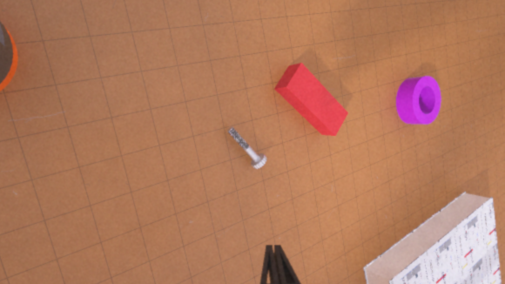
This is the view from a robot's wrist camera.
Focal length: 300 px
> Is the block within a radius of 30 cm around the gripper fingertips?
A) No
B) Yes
B) Yes
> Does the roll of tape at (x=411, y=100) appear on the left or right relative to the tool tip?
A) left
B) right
B) right
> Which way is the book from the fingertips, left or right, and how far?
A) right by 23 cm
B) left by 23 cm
A) right by 23 cm
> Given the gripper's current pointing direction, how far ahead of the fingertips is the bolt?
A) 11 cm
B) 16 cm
A) 11 cm
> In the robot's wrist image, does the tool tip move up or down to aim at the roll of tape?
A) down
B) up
B) up
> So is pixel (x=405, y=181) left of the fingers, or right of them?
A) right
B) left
A) right
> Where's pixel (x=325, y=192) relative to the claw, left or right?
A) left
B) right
B) right
